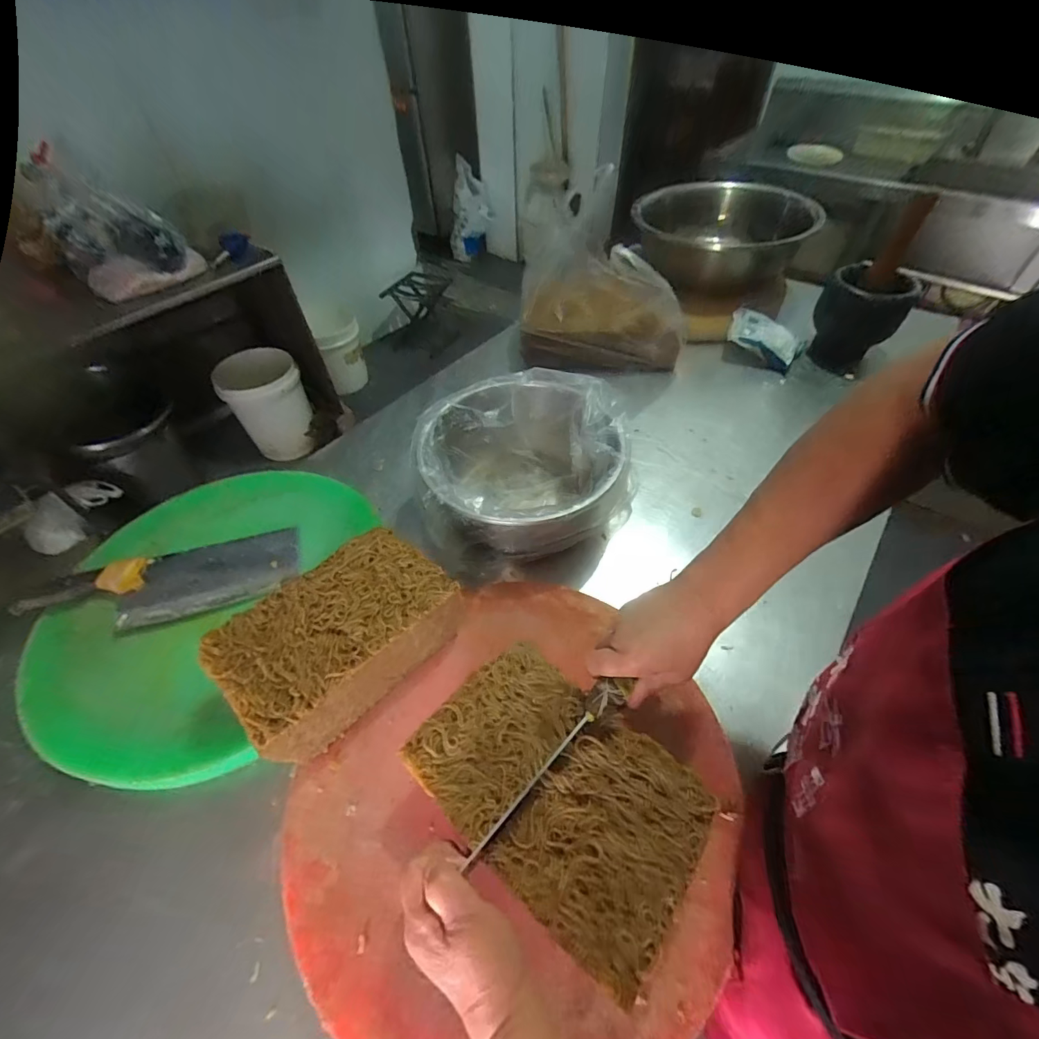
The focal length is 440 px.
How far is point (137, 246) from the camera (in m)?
1.161
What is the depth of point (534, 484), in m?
0.563
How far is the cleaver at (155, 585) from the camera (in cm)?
56.6
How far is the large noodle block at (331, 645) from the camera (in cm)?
47.1
